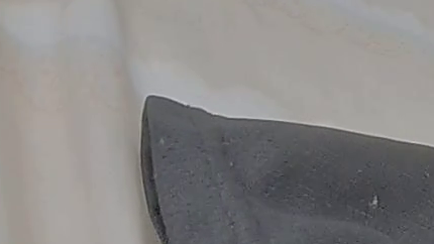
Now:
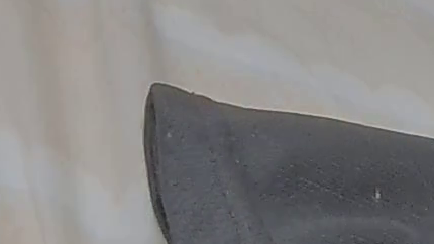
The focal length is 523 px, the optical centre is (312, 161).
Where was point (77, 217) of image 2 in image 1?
out of view
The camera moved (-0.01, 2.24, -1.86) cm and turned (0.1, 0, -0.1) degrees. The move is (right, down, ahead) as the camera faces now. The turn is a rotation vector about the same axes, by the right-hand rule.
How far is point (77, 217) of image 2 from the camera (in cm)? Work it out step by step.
In image 1: out of view, so can't triangulate
Estimated depth ≈ 11.9 cm
